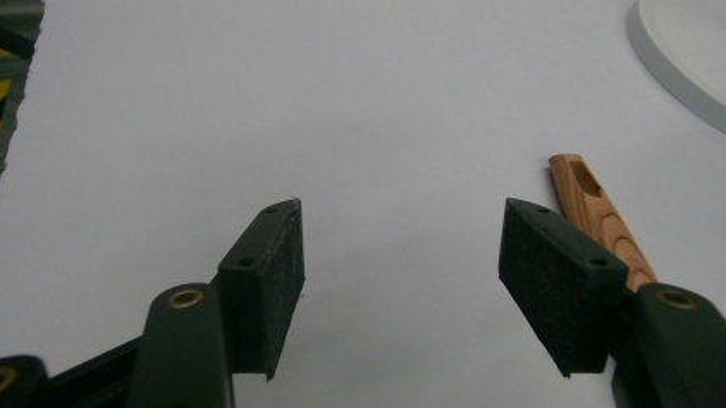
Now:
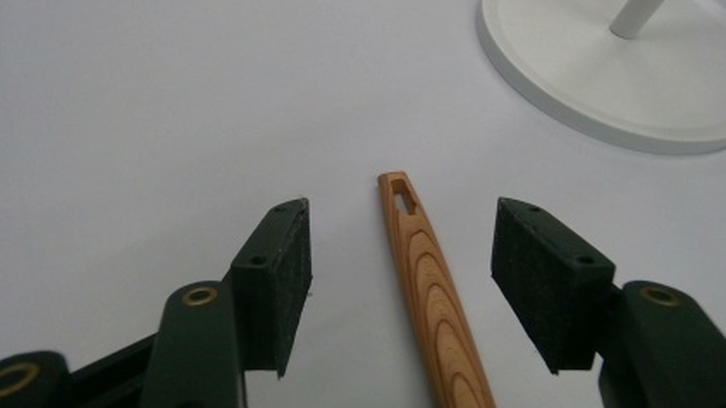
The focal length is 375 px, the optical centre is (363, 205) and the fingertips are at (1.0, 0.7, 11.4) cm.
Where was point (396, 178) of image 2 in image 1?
[574, 159]
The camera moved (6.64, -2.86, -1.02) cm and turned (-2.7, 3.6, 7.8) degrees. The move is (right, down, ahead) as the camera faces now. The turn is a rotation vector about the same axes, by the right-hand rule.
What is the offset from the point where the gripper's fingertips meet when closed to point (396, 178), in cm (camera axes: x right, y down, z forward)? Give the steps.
Same point in image 1: (574, 159)
Lens distortion: small
Corrected for the turn = (574, 159) rotated by (2.7, -3.6, -7.8) degrees = (537, 117)
Disparity in x = 537 - 396 = 141 px
Pixels from centre = 537 - 363 = 174 px
Depth = (focal length · move right - pixels from centre · move ahead) / disparity = (375 · 6.64 - 174 · (-1.02)) / 141 = (2490 - (-177.48)) / 141 = 2667.48 / 141 = 18.9 cm
Right of the camera = (x - centre x) · depth / focal length = (396 - 363) · 18.9 / 375 = 1.7 cm
Down from the camera = (y - centre y) · depth / focal length = (178 - 205) · 18.9 / 375 = -1.4 cm
From the fingertips = (right, down, depth) - fingertips = (1.7, -1.4, 18.9) - (1.0, 0.7, 11.4) = (0.7, -2.1, 7.5) cm
Between the fingers? no
